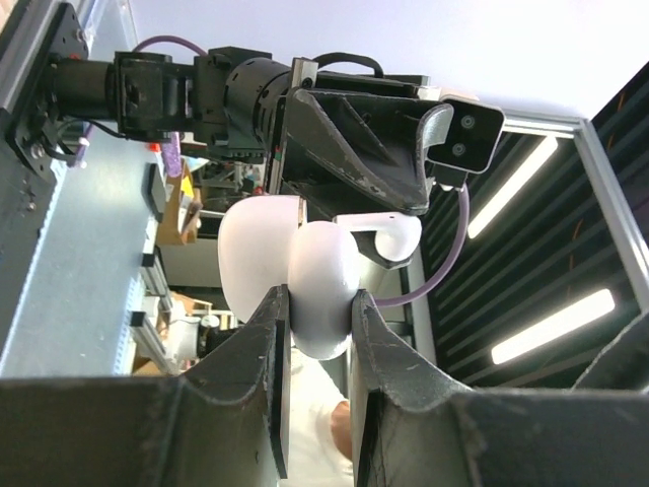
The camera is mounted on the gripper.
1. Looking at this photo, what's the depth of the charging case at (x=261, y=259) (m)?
Roughly 0.15 m.
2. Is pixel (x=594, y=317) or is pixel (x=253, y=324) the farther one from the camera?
Pixel (x=594, y=317), it's more distant.
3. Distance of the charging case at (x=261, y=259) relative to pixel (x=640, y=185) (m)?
They're about 2.71 m apart.
